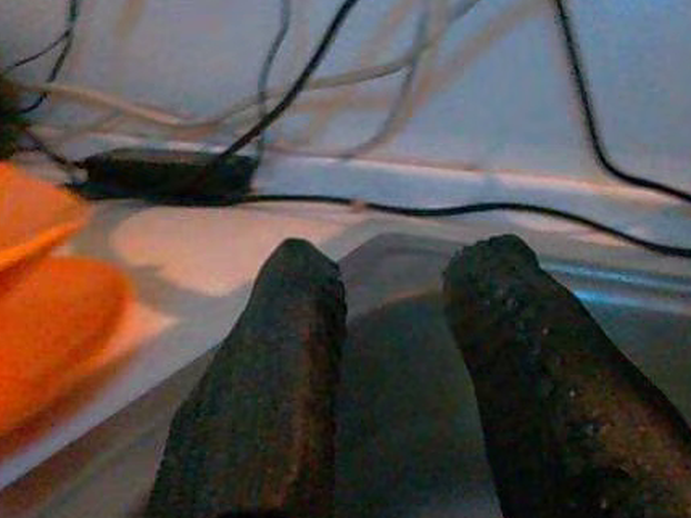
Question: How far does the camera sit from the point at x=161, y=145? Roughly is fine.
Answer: Roughly 569 millimeters

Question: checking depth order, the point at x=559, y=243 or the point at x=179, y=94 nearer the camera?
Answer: The point at x=559, y=243

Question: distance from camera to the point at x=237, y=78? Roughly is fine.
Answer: Roughly 514 millimeters

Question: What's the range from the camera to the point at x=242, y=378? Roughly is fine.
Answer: Roughly 69 millimeters

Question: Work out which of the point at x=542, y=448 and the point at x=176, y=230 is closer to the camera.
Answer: The point at x=542, y=448

